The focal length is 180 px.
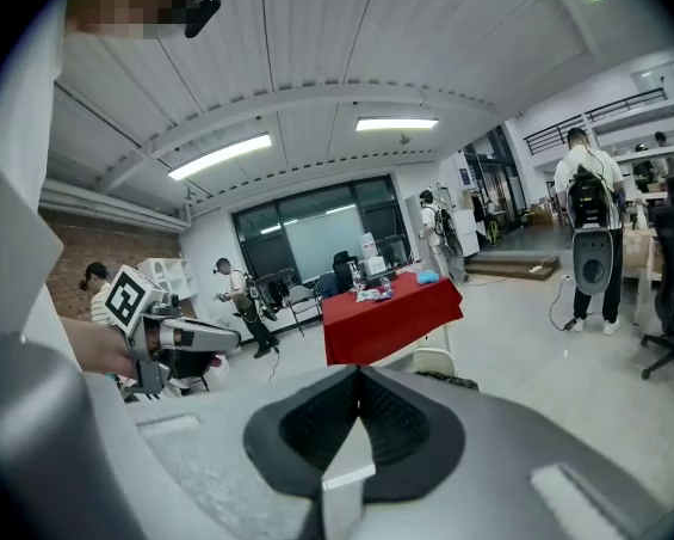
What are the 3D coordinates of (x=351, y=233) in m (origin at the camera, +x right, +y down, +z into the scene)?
(0.304, -0.793, 3.861)

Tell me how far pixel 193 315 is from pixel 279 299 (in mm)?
1668

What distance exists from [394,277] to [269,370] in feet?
6.437

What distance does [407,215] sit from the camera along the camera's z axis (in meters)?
3.736

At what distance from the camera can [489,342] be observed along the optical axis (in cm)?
122.0

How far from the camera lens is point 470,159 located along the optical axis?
3974 mm

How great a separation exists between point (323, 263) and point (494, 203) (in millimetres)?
4885

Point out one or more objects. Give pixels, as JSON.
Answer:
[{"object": "bag", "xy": [456, 382]}]

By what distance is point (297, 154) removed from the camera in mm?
2752

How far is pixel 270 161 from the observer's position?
8.875 ft

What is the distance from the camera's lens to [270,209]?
3647 mm

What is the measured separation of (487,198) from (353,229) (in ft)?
13.116

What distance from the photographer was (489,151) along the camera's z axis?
398.8 cm

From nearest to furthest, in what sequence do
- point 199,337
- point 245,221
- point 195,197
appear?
point 199,337, point 195,197, point 245,221

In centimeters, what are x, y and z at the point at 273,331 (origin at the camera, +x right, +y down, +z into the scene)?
(-125.3, 119.0, 335.1)

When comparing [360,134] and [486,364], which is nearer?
[486,364]

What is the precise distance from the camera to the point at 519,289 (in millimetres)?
1770

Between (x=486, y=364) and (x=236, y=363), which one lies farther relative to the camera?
(x=236, y=363)
